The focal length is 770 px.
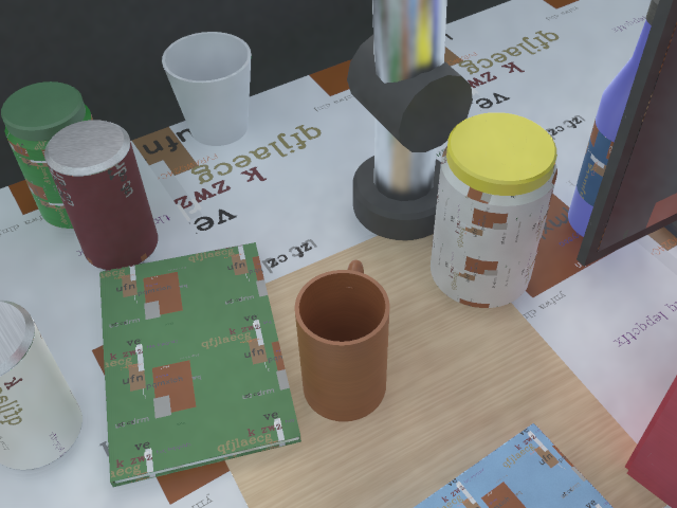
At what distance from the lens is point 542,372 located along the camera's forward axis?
609 millimetres

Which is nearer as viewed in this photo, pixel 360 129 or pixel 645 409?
pixel 645 409

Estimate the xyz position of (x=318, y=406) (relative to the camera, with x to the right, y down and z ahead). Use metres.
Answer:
(-0.015, 0.115, 0.581)

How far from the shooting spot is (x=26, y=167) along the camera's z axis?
670 millimetres

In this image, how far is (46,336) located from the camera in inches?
25.48

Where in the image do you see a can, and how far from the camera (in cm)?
(103, 193), 61.9 cm

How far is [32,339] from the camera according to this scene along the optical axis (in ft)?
1.640

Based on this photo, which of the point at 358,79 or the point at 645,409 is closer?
the point at 645,409

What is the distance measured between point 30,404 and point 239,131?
376mm

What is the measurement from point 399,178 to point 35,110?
309 millimetres

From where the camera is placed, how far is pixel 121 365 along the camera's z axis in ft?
2.013

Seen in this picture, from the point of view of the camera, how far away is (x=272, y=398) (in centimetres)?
59.0

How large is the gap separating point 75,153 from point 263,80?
408 mm

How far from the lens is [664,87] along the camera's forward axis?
43.0 cm

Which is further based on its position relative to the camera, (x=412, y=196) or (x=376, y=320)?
(x=412, y=196)

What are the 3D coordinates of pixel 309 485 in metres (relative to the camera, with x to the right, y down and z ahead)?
(-0.021, 0.166, 0.552)

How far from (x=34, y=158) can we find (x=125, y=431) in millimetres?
246

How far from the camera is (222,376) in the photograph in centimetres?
60.4

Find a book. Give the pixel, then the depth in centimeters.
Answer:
(191, 364), 61.2 centimeters

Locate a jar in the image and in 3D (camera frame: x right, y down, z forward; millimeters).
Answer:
(492,207), at (113, -34, 557)
